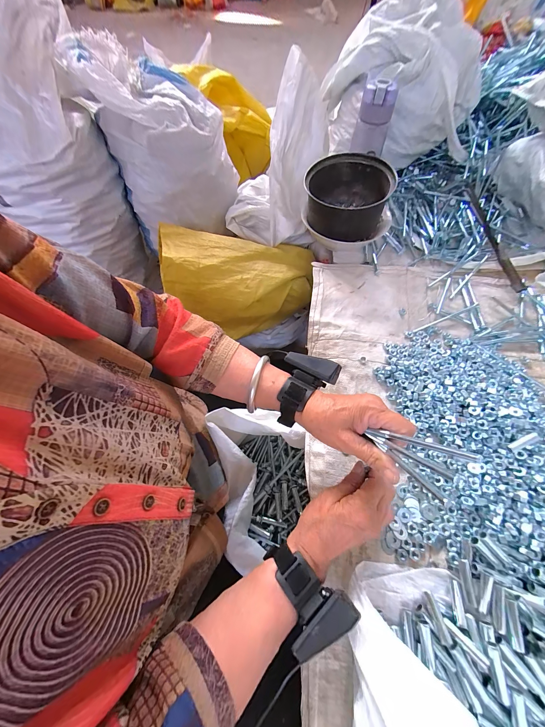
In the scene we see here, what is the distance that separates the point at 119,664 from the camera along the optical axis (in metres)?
0.207

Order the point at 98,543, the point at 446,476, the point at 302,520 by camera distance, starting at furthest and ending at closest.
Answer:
the point at 446,476 > the point at 302,520 > the point at 98,543

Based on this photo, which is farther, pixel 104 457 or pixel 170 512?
pixel 170 512

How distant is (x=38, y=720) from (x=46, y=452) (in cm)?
15.9

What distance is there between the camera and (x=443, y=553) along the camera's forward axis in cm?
33.2

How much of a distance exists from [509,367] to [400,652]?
1.482 feet

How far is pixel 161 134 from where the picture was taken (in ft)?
1.639

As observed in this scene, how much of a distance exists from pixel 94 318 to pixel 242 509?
1.216ft

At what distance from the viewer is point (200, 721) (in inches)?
8.12

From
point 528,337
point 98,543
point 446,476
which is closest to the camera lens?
point 98,543

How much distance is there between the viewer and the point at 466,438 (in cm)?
38.9

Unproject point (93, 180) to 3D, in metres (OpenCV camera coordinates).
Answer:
(-0.363, -0.371, 0.523)

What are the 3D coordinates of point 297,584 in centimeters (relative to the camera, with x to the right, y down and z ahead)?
(2.5, 22.6, 26.4)

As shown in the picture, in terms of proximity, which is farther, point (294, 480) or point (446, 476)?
point (294, 480)

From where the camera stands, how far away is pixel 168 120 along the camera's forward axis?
0.489 metres

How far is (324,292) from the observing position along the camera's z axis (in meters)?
0.503

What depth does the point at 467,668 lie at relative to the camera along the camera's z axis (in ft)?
0.875

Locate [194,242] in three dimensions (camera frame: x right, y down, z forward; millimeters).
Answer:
(-167, -260, 554)

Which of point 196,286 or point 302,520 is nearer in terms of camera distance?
point 302,520

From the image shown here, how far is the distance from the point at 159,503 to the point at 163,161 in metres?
0.619

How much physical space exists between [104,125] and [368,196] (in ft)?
1.844

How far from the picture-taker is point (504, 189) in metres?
0.692

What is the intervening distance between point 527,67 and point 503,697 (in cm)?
140.6
